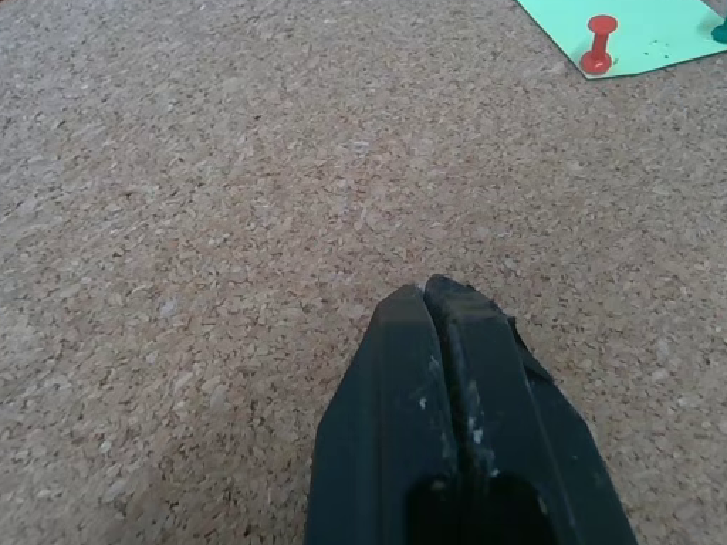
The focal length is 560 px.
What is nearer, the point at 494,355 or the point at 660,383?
the point at 494,355

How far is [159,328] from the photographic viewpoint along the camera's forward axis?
0.106 metres

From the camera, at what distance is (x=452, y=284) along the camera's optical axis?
10.1cm

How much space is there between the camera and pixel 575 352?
0.101 metres

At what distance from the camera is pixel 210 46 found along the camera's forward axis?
0.502ft

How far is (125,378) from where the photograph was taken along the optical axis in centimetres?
10.1

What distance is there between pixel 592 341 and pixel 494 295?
20 millimetres

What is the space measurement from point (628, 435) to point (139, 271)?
95 mm

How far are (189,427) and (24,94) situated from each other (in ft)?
0.340

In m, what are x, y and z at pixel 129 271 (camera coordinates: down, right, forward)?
(0.000, -0.046, 0.113)

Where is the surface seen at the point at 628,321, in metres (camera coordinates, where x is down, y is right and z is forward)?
(0.009, 0.050, 0.104)

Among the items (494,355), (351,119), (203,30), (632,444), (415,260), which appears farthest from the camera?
(203,30)

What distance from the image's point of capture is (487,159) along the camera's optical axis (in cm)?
12.8

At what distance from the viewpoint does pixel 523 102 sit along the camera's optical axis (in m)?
0.138

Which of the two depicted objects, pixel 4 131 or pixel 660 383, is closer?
pixel 660 383

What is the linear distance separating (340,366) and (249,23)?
4.30 inches

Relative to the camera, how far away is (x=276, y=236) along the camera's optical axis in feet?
0.384

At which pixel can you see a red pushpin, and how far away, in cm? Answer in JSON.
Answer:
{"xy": [599, 41], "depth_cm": 13.7}
